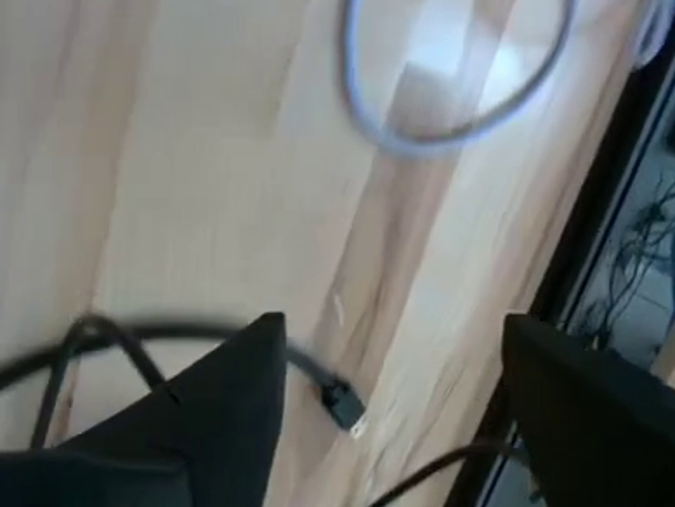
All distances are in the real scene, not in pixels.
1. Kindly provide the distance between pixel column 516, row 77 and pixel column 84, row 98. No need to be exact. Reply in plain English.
~0.18 metres
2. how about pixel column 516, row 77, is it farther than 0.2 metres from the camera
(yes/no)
Yes
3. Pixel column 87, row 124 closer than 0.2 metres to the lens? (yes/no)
Yes
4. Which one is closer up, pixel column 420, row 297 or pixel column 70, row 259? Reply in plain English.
Pixel column 70, row 259 is in front.
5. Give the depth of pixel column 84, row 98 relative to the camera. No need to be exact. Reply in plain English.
Estimated at 0.16 metres.
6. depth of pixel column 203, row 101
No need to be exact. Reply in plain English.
Estimated at 0.18 metres.
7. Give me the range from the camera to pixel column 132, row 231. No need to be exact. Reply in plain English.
I'd say 0.18 metres.
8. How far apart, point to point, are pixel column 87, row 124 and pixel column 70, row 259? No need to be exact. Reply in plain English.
My estimate is 0.04 metres.
